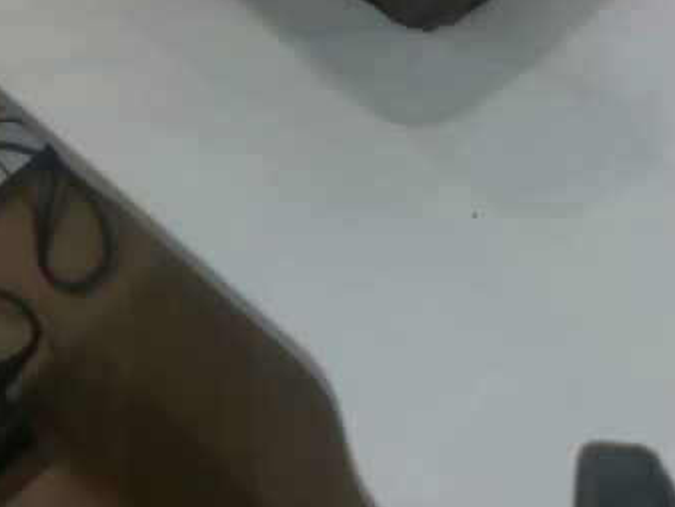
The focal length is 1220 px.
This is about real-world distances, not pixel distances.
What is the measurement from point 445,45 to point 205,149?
10.8 cm

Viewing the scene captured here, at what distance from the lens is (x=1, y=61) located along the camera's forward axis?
1.622ft

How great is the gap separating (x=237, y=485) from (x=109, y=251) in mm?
313

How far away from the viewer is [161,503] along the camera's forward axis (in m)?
1.28

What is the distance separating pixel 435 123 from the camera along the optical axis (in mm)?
483

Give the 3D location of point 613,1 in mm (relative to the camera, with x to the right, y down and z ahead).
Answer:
(116, -106, 507)

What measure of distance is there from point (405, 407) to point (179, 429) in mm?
909

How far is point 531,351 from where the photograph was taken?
444 mm

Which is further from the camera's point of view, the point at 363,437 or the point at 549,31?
the point at 549,31

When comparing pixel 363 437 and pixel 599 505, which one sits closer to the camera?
pixel 599 505

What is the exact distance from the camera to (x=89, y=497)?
128.8 centimetres

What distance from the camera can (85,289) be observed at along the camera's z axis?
1383 millimetres

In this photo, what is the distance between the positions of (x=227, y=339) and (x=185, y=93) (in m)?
0.88

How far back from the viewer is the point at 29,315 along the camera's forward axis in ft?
4.50

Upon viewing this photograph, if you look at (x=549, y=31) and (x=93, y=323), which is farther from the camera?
(x=93, y=323)

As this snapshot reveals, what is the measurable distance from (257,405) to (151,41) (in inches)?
33.77

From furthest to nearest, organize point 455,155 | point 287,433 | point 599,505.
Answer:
point 287,433, point 455,155, point 599,505

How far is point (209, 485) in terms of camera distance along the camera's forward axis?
50.65 inches

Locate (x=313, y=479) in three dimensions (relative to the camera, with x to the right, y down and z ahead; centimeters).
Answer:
(-2.5, 23.7, 128.2)

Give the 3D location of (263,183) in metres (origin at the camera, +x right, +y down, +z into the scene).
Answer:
(-0.029, -0.027, 0.471)

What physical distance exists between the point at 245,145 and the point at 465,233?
0.09 m

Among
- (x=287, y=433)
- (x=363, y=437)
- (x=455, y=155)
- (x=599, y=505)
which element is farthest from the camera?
(x=287, y=433)

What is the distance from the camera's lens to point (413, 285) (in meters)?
0.45
